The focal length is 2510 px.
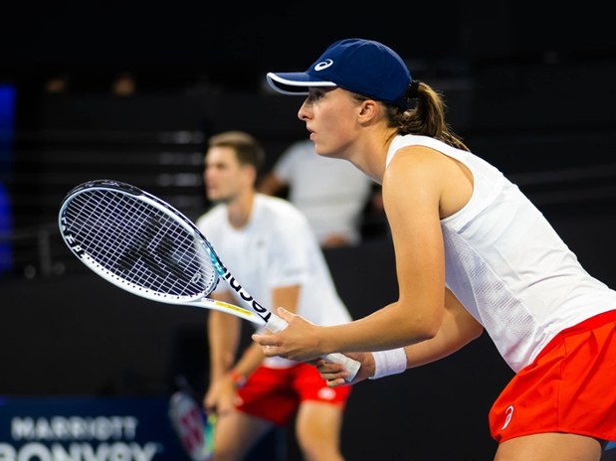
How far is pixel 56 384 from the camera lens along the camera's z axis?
13.4 metres

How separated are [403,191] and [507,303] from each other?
46 centimetres

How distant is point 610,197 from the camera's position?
42.5ft

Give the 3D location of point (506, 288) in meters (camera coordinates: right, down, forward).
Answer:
(0.44, 0.13, 5.54)

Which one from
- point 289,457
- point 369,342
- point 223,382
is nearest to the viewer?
point 369,342

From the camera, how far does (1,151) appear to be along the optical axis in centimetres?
1517

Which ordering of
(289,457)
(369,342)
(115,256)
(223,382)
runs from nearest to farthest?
(369,342)
(115,256)
(223,382)
(289,457)

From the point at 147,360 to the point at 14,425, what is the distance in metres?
1.50

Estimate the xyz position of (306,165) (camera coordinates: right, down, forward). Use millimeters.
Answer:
(-11, -364, 14003)

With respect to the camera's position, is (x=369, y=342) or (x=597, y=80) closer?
(x=369, y=342)

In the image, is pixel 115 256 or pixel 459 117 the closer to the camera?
pixel 115 256

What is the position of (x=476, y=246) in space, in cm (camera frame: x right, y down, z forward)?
(37, 4, 550)

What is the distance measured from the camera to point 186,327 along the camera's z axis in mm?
13025

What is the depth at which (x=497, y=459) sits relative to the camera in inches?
216

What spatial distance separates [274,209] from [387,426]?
1898 mm

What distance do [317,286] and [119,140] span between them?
5.66 metres

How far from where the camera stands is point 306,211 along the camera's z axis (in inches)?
555

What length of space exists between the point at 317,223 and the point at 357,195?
11.7 inches

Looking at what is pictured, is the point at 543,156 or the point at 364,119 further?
the point at 543,156

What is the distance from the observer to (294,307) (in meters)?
10.2

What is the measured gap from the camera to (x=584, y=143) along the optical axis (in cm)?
1338

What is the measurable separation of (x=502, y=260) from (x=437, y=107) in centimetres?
58

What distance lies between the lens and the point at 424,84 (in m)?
6.00
